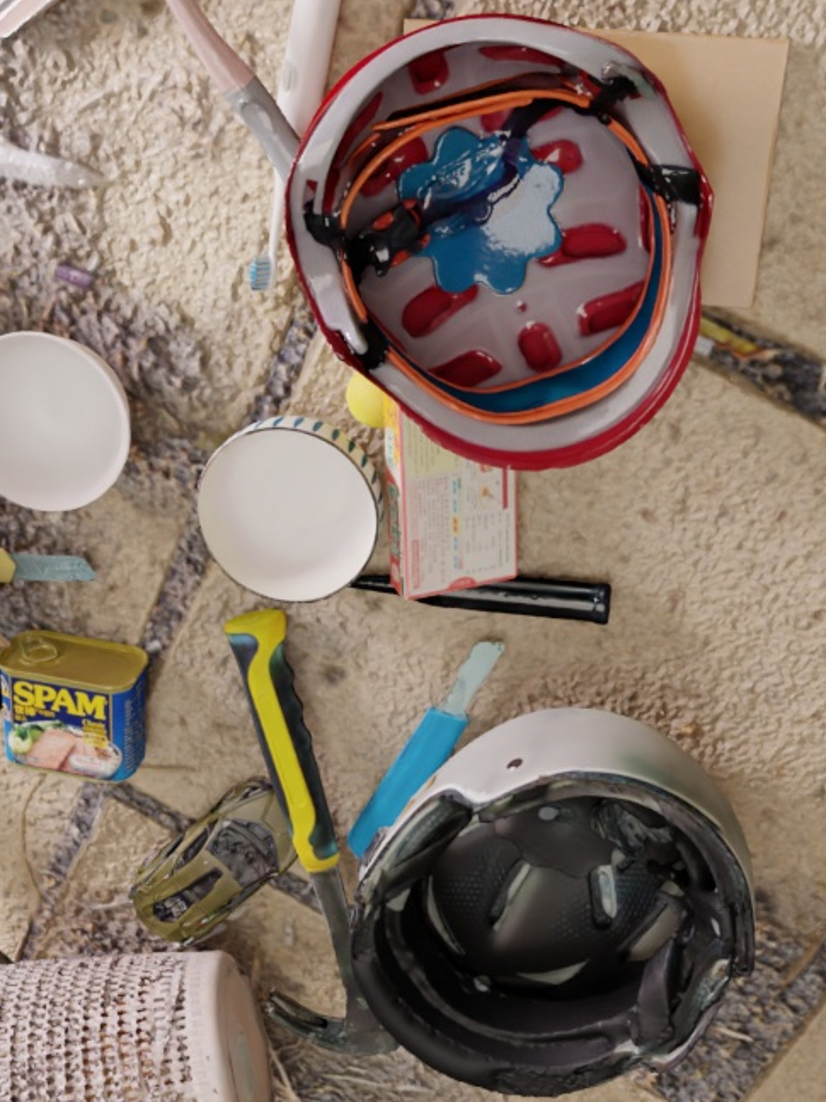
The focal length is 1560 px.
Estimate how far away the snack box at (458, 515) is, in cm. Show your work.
Edges: (405, 413), (405, 598)
Real size ≈ 11.2 cm
Size in the image = 598 − 413 = 185 px
Distance = focal length × real size ÷ size in the image = 1560 × 11.2 ÷ 185 = 94.4 cm
